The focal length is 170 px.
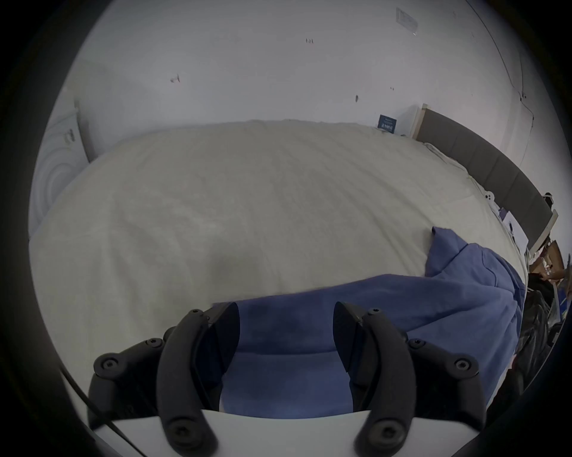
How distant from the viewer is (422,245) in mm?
194

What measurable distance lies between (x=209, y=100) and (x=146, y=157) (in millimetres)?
508

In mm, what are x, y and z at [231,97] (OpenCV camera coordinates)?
(-263, -632, 623)

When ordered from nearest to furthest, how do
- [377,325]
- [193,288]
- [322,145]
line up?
[377,325] < [193,288] < [322,145]

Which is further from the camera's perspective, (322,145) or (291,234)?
(322,145)

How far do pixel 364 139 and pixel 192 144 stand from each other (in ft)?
2.00

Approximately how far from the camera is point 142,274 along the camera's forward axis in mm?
125

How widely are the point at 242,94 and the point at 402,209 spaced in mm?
832

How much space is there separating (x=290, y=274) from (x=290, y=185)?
0.492 feet

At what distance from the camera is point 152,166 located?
280 millimetres

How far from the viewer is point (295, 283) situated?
14.5cm

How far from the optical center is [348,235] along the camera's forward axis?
0.19 m

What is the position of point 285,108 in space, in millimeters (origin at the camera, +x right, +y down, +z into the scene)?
(-6, -622, 728)

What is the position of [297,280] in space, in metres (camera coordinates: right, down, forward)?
(0.010, 0.047, 0.147)

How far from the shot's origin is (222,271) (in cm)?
14.4

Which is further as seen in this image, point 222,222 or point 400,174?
point 400,174

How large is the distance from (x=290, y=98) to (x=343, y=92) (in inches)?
12.49

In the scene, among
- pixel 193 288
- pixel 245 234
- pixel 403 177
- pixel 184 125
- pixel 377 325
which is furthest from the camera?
pixel 184 125

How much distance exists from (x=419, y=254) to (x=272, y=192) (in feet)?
0.74

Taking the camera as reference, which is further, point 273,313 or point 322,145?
point 322,145

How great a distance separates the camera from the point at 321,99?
72.9cm

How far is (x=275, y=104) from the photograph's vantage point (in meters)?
0.70

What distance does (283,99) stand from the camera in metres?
0.69
